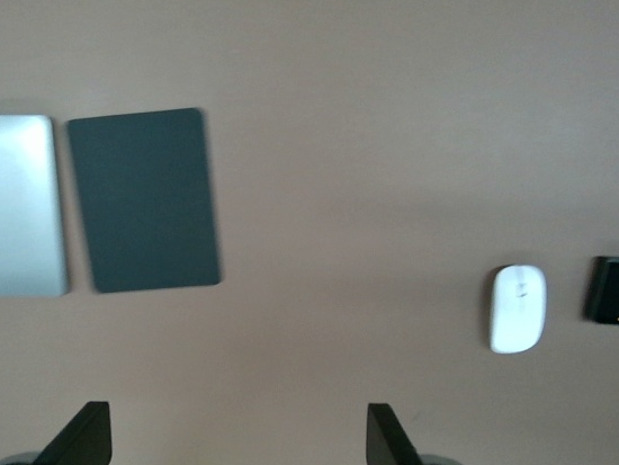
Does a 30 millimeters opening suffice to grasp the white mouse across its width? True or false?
false
